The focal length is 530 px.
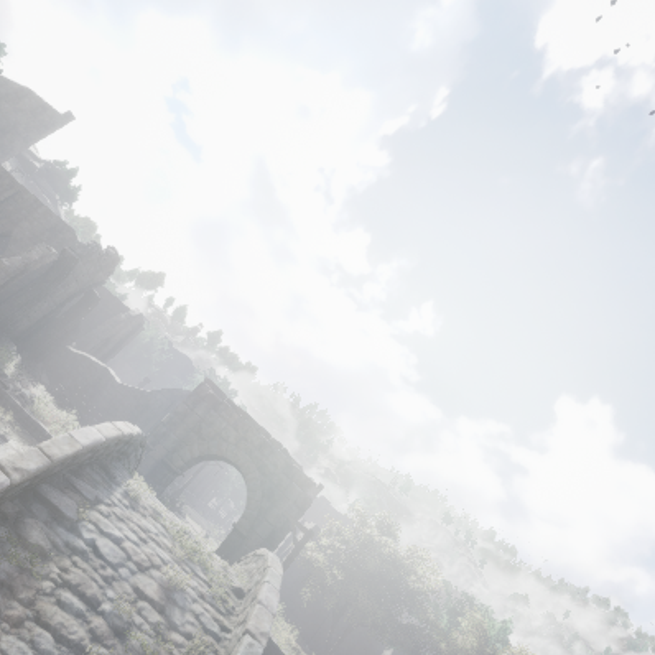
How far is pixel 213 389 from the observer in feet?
84.6

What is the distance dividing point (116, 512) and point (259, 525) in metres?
16.1

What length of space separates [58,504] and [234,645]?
3.10 metres

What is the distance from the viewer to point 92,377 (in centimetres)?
3521

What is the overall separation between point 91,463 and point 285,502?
631 inches

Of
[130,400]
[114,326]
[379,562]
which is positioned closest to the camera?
[379,562]

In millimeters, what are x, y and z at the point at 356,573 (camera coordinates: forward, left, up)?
(32272, -1888, -14414)

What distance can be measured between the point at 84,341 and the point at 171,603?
34887 millimetres

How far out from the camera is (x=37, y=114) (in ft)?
229

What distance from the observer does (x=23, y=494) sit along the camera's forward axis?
300 inches

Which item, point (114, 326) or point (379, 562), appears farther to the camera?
point (114, 326)

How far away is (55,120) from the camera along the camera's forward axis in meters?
70.9

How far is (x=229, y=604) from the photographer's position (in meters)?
8.98

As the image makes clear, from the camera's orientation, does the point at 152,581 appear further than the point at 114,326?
No

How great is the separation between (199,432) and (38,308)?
12656 millimetres

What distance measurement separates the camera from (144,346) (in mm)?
69571

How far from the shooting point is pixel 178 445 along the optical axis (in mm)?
24774

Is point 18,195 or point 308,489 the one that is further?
point 18,195

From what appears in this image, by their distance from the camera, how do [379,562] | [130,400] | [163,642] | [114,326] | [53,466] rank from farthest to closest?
[114,326] → [130,400] → [379,562] → [53,466] → [163,642]

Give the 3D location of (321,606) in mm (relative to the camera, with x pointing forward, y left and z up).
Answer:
(39269, 168, -19686)

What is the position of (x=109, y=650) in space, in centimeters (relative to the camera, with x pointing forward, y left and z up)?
(668, 248, -372)

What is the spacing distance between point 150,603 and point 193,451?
17.4 metres

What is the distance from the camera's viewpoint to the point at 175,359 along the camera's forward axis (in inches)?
3115
